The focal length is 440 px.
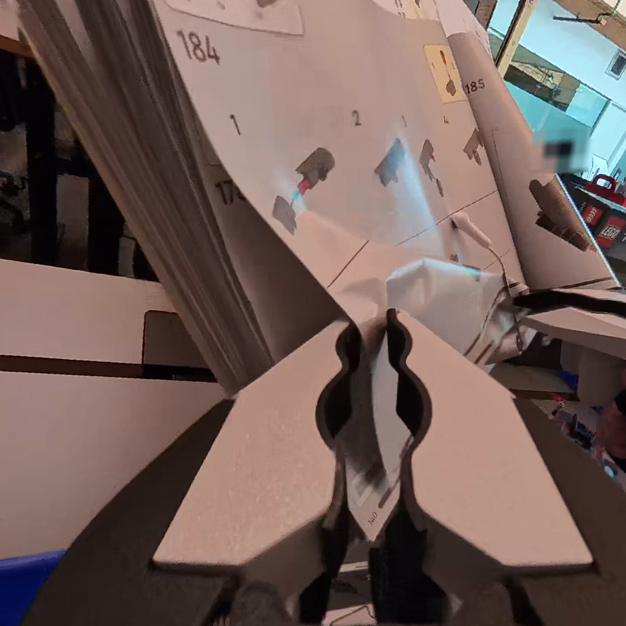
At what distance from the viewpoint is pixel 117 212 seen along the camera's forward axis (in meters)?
1.82

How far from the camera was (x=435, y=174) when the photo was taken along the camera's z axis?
233 millimetres

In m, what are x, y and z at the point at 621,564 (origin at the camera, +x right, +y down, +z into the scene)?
(0.045, 0.036, 0.053)

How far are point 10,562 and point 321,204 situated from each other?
0.17m

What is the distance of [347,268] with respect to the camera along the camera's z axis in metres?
0.15

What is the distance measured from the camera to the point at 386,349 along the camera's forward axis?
0.15 metres

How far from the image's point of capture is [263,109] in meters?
0.14

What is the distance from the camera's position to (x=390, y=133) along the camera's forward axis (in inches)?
7.90

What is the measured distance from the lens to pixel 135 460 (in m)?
0.33

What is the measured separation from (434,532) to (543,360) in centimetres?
71.0

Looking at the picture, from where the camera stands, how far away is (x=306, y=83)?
159mm

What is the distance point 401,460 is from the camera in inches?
6.07

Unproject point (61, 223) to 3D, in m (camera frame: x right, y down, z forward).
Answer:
(-1.080, -0.381, 2.194)

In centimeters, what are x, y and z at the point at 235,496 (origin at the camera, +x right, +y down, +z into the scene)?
(-1.2, 3.1, 7.3)
